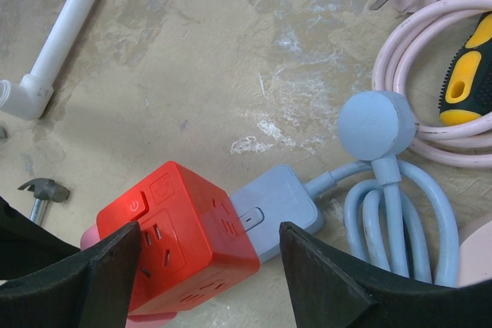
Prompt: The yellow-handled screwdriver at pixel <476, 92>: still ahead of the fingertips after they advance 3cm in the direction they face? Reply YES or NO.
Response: YES

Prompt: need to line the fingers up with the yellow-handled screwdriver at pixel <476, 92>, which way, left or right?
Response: right

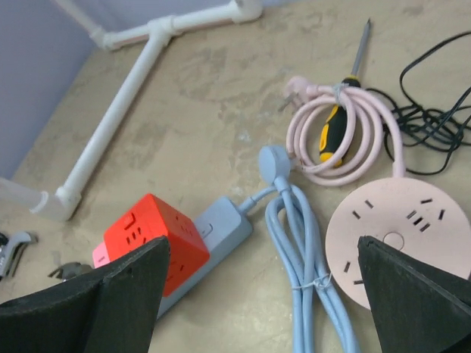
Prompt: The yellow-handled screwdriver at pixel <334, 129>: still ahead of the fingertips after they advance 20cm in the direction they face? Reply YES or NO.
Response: NO

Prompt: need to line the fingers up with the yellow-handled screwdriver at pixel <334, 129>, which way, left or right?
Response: right

